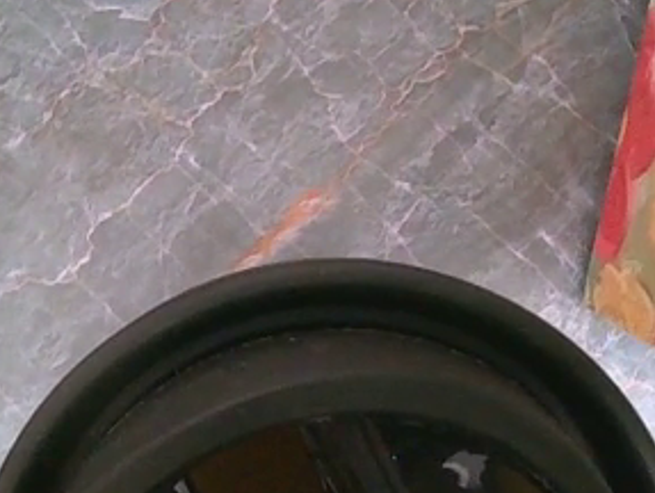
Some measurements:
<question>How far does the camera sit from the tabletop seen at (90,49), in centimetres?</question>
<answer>About 21 cm</answer>
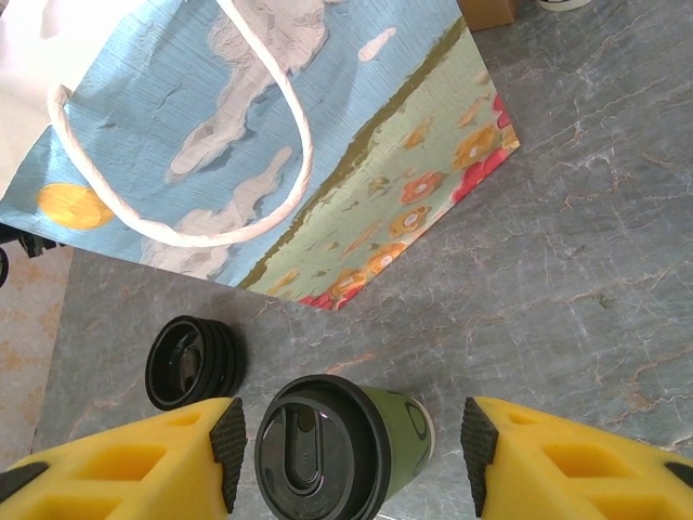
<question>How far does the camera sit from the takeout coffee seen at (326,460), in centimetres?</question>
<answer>About 22 cm</answer>
